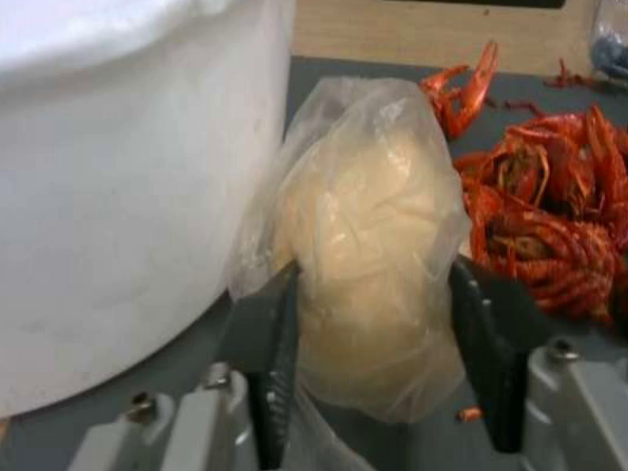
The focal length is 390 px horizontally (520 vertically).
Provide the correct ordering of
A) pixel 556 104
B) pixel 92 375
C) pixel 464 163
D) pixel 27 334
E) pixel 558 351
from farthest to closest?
pixel 556 104, pixel 464 163, pixel 92 375, pixel 27 334, pixel 558 351

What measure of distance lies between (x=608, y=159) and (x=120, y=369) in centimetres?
23.5

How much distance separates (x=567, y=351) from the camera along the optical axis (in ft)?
0.232

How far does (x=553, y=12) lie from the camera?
41.8 cm

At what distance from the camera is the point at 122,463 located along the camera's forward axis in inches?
2.54

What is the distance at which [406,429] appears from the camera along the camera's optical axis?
12.7 cm

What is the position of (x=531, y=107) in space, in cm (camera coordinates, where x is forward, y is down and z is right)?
(27.2, -7.0, 15.9)

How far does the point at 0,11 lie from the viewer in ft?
0.683

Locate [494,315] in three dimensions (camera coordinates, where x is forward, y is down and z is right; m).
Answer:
(0.084, 0.014, 0.041)

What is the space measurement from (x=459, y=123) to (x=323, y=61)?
0.121m

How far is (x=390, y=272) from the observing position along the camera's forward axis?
4.03 inches

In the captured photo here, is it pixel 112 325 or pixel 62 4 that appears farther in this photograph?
pixel 62 4

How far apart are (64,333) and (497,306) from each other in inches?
4.57

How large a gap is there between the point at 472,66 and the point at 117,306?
30.3cm

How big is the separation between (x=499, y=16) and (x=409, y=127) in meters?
0.370

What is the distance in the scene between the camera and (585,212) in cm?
17.1

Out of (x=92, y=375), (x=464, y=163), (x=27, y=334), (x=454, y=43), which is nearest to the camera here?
(x=27, y=334)

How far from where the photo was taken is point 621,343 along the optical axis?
0.147m

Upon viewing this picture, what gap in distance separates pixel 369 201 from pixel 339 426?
0.058 m

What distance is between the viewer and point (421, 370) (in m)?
0.105

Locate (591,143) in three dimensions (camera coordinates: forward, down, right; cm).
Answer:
(20.2, -3.8, 15.3)

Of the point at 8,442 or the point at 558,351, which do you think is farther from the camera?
the point at 8,442

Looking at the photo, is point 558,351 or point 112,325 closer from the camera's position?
point 558,351
